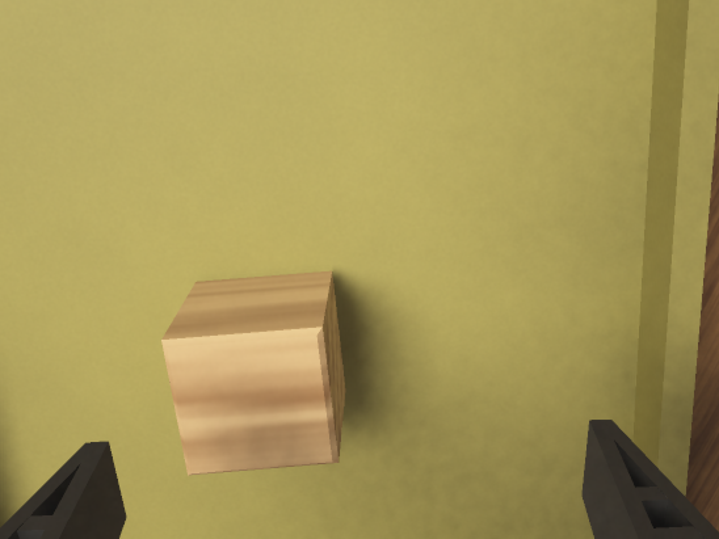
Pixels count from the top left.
- Would the jaws have to travel up or down in the wrist-cam image to be aimed directly at the tray near (378, 159)? Reply in plain English.
- In the camera picture, the vertical way to aim at the tray near (378, 159) is up.
- What's the distance from the claw tips to the block near (257, 373) in cm? Reply in plain English.
- The block near (257, 373) lies roughly 3.5 centimeters from the fingertips.
- To point my fingers straight at the spot at (703, 489), up or down in my image? Reply in plain English.
- In the wrist camera frame, the gripper points at the spot at (703, 489) by going down.
- does the spot at (316, 499) fall within 4.1 centimeters of gripper tips
Return a boolean.
- False
